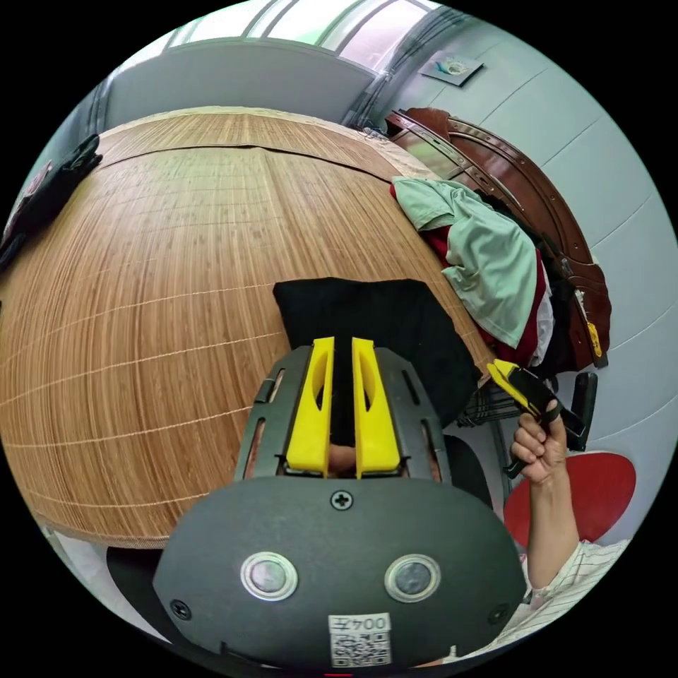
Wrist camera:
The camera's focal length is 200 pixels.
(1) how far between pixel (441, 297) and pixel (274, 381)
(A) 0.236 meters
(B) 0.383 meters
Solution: (B) 0.383 meters
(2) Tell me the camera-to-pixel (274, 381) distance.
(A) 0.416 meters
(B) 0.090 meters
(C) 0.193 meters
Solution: (B) 0.090 meters
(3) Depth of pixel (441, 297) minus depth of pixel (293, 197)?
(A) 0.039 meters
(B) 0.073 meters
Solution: (B) 0.073 meters
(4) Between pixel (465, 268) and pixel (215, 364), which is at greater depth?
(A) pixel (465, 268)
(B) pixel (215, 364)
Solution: (A) pixel (465, 268)
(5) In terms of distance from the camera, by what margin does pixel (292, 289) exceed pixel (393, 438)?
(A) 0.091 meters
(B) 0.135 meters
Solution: (B) 0.135 meters
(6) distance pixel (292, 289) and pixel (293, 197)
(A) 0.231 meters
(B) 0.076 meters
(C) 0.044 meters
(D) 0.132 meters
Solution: (A) 0.231 meters
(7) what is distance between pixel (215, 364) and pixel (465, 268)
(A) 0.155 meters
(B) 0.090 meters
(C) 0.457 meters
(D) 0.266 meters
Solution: (C) 0.457 meters
